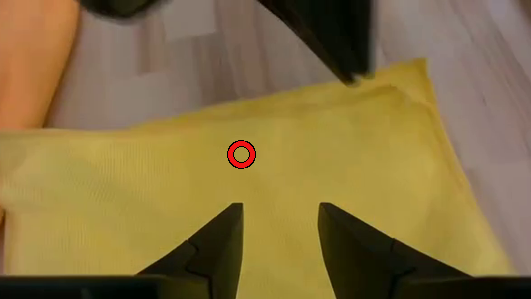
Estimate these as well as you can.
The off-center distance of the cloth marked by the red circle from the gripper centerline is 22 millimetres to the left.
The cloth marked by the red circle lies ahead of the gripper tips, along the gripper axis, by 92 millimetres.
